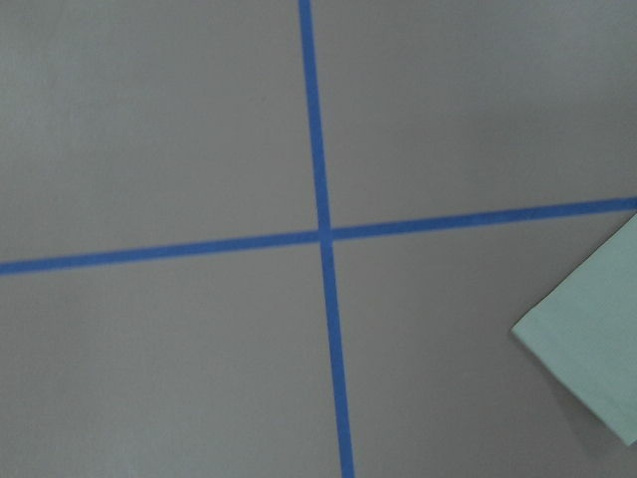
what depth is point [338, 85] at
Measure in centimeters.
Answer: 36.7 centimeters
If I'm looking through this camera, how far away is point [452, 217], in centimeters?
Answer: 36.0 centimeters
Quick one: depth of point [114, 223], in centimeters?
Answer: 36.9 centimeters
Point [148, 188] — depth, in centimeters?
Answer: 36.9 centimeters
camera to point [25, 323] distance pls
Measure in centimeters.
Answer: 36.9 centimeters
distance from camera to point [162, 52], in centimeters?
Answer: 37.2 centimeters
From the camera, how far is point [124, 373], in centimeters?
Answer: 36.5 centimeters
